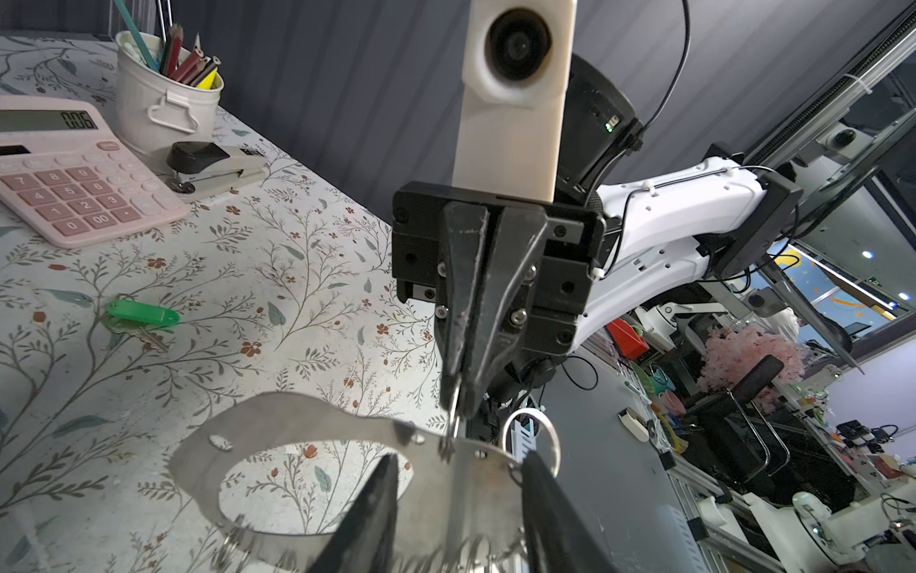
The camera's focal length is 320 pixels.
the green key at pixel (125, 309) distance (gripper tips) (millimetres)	343
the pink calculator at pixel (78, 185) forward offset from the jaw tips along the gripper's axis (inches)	10.3
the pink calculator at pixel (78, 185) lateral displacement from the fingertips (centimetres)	left by 36.3
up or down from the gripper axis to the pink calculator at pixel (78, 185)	up
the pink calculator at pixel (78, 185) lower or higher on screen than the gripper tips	higher
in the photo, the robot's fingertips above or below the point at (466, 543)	above
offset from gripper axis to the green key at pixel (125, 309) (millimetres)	left by 286 / down by 53
